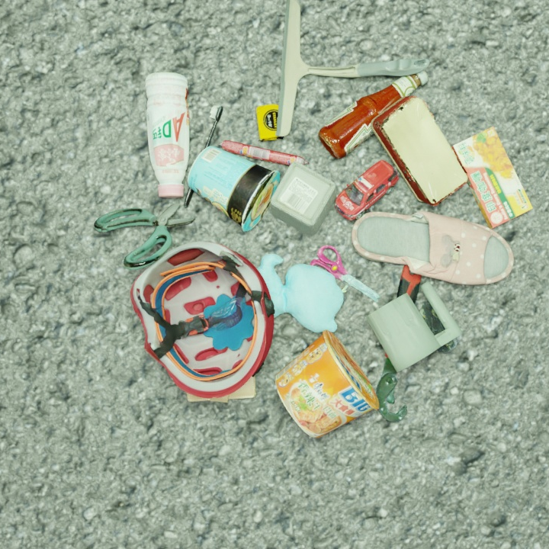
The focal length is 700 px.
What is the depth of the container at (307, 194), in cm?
112.6
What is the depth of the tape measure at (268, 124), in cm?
116.9
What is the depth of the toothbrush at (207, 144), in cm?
117.0
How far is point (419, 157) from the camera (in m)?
1.09
